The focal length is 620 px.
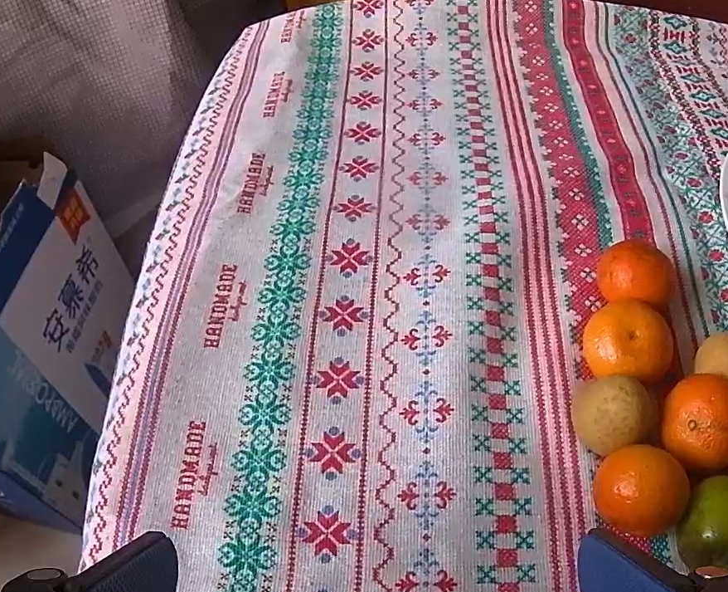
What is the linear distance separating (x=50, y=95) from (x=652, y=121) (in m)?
0.449

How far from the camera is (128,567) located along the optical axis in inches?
4.19

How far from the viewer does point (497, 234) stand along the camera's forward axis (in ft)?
0.828

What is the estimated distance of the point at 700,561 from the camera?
15.5 cm

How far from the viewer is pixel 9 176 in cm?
45.5

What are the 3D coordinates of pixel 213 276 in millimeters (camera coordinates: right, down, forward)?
(-62, -9, 253)

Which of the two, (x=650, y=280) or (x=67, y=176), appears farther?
(x=67, y=176)

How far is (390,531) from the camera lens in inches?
7.29

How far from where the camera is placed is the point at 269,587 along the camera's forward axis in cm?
17.5

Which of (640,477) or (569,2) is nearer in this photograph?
(640,477)

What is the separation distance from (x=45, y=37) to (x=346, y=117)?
289mm

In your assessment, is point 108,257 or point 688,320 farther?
point 108,257

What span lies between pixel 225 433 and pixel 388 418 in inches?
2.27

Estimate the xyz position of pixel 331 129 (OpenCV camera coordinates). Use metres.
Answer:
(-0.017, -0.086, 0.312)

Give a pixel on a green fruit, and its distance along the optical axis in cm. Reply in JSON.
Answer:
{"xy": [719, 521], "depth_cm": 15.5}

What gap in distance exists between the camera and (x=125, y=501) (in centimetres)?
19.4

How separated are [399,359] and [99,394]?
1.277ft

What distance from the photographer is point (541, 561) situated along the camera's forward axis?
0.175 metres
